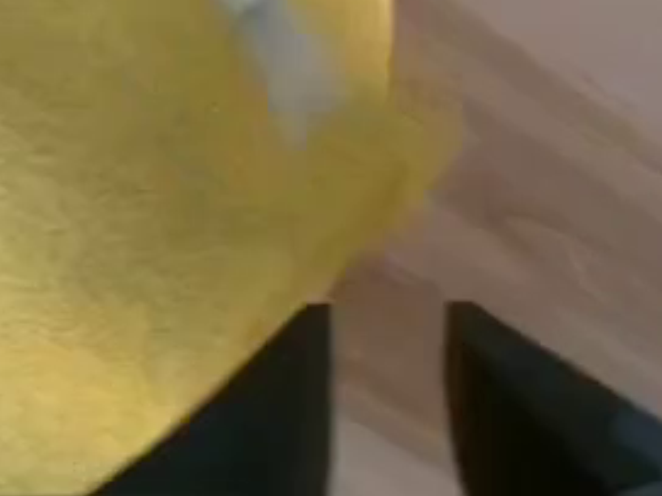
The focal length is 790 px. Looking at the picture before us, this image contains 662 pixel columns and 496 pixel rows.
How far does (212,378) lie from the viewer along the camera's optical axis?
0.520 feet

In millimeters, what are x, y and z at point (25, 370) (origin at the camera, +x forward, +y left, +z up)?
(155, 60, -24)

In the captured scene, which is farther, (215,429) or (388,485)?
(388,485)

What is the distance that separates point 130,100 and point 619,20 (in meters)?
0.102

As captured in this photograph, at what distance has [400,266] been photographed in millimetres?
161

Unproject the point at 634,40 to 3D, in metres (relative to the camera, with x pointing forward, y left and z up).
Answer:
(0.163, -0.063, 0.044)

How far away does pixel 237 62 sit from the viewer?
153 millimetres

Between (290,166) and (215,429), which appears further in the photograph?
(290,166)

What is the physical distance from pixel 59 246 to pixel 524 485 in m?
0.108

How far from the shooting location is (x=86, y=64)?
152 mm

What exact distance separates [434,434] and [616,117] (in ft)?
0.248

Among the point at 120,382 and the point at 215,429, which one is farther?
the point at 120,382

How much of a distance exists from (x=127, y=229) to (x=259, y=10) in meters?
0.050

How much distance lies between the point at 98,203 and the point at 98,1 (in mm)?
40

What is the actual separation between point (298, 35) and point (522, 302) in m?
0.071

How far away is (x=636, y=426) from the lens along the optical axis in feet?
0.233

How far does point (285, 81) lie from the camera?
155 millimetres

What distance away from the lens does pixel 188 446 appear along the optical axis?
66mm

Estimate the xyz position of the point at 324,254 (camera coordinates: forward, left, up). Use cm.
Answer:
(15.9, 0.1, -0.1)

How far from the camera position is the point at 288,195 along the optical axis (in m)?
0.157

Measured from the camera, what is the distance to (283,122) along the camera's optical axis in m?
0.155
